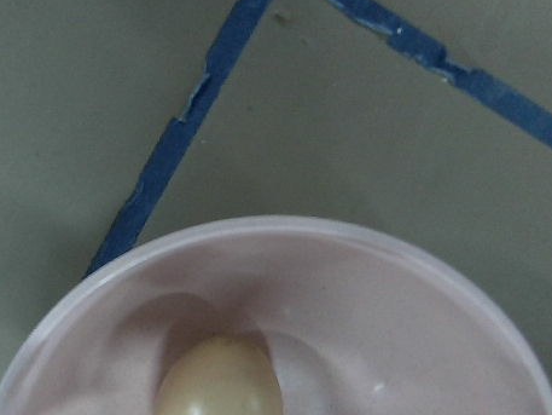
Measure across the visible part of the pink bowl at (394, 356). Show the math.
Real span ~ 13.5 cm
Edge pixels: (1, 383), (547, 383)
Span in the image = 547 - 1 = 546 px
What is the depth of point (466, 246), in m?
0.200
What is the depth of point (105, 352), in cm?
18.0
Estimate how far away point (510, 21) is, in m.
0.190
